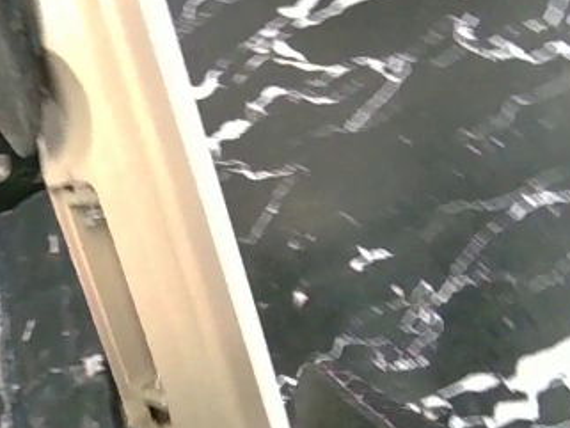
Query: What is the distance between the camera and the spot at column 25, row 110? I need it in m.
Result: 0.147 meters or so.
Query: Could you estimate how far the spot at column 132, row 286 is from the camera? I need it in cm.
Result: Around 15.2 centimeters.
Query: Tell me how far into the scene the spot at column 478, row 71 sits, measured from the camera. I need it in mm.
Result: It's 354 millimeters away.
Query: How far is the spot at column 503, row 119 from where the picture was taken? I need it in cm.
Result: That's 34.2 centimeters.
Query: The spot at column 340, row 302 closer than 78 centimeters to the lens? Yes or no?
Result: Yes.
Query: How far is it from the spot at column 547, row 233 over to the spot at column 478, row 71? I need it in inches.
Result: Approximately 3.1 inches.
